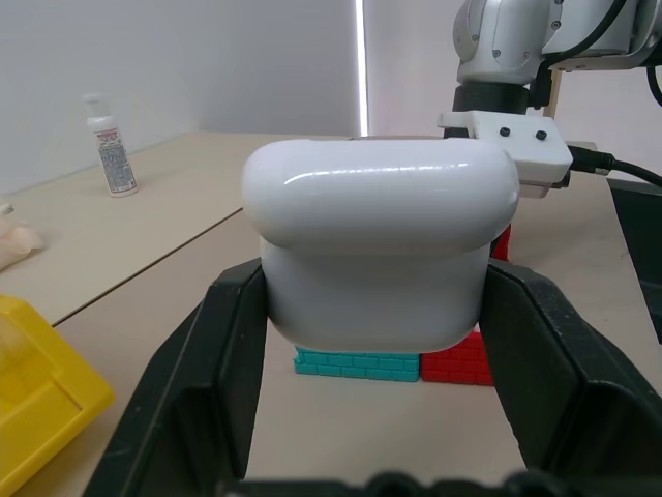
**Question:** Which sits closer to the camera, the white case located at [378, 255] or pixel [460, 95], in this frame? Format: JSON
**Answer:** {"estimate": "white case located at [378, 255]"}

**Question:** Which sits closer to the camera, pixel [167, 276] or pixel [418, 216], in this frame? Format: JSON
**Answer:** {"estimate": "pixel [418, 216]"}

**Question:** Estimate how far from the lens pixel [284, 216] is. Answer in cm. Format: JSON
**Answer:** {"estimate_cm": 7.5}

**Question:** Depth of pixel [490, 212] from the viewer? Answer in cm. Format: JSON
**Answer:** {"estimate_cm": 7.3}

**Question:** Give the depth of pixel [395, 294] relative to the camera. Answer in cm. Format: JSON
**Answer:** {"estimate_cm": 8.9}

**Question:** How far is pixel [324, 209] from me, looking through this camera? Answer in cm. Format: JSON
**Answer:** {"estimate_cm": 7.5}

